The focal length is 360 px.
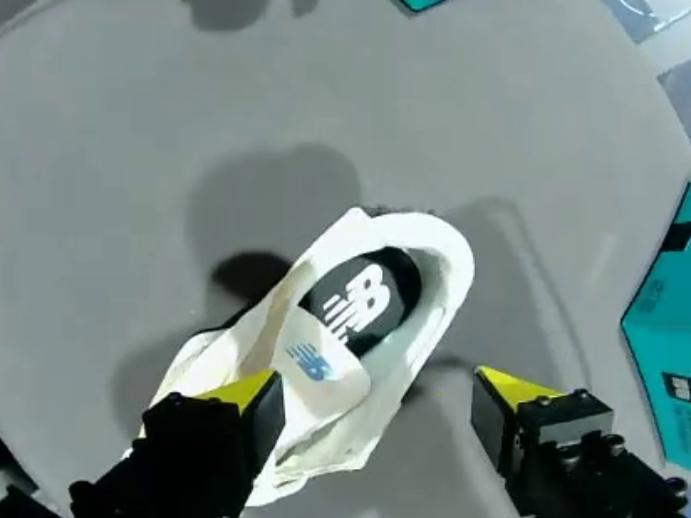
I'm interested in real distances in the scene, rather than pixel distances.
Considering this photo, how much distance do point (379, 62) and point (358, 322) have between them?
217 millimetres

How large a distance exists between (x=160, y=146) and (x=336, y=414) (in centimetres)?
23.1

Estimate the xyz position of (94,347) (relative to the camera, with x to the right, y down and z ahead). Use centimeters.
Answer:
(-20.6, 7.3, 23.1)

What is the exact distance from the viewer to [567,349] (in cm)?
29.8

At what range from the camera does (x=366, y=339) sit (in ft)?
0.709

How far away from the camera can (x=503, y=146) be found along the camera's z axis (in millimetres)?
290

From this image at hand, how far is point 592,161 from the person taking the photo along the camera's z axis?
0.309 meters

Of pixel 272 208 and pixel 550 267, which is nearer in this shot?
pixel 272 208

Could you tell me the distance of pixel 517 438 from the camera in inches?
2.98

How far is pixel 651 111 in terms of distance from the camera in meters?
0.337

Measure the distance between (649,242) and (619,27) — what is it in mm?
343

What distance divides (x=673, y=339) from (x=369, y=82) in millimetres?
390

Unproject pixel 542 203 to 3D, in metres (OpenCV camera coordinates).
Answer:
(0.185, -0.051, 0.295)

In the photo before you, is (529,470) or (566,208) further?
(566,208)

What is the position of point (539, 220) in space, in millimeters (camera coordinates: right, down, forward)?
(179, -35, 294)

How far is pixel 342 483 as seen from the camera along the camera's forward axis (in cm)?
26.1

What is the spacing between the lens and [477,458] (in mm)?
281

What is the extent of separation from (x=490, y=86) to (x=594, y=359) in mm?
307

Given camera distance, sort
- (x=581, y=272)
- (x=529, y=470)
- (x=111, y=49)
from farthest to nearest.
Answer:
1. (x=581, y=272)
2. (x=111, y=49)
3. (x=529, y=470)

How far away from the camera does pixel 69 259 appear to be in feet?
0.751

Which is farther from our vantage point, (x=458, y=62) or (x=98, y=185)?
(x=458, y=62)

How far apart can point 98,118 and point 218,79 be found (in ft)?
0.375

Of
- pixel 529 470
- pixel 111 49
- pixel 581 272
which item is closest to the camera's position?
pixel 529 470
